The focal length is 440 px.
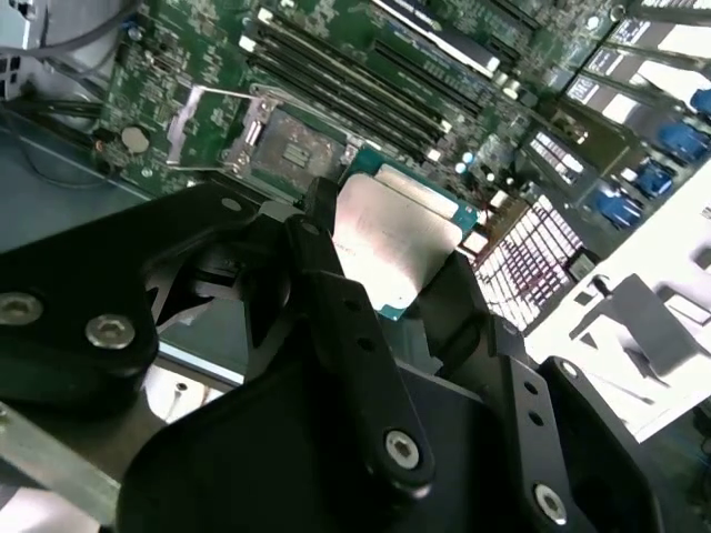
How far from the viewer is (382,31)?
294mm

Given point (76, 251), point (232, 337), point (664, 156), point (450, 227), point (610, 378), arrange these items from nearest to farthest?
point (76, 251), point (450, 227), point (664, 156), point (232, 337), point (610, 378)

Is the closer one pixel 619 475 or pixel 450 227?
pixel 619 475

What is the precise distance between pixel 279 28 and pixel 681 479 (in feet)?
8.054

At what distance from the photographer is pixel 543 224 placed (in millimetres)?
293

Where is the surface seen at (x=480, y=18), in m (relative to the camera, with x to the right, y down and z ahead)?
(0.083, -0.162, 0.288)

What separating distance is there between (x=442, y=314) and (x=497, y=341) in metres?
0.032

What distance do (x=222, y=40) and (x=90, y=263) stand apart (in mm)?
278

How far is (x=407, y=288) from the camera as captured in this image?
159 millimetres

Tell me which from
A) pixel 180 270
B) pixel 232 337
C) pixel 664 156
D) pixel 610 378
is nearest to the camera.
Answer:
pixel 180 270

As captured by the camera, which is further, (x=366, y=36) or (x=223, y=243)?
(x=366, y=36)

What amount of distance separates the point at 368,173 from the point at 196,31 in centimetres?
23.5

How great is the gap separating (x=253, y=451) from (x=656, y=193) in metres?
0.232

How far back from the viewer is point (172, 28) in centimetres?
29.8

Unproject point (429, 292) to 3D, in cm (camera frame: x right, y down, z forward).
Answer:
(2.7, 1.1, 15.7)

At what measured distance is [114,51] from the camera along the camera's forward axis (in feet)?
1.037

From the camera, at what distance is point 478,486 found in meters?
0.072

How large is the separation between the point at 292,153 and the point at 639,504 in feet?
1.003

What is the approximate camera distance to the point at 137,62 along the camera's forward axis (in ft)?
1.019

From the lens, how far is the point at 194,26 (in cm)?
29.7

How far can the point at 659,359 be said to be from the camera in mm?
292

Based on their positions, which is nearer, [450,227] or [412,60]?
[450,227]

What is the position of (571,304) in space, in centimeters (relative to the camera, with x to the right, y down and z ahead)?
(11.2, 2.1, 22.5)
